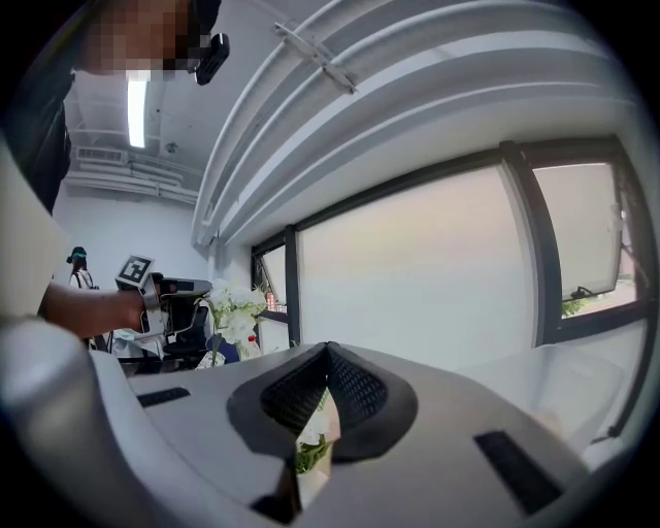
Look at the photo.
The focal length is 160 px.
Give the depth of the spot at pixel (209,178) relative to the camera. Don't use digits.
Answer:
eight hundred seventy-one millimetres
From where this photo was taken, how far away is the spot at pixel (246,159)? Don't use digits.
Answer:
seven hundred eighty-two millimetres
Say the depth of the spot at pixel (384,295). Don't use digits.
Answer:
eight hundred seventy-two millimetres
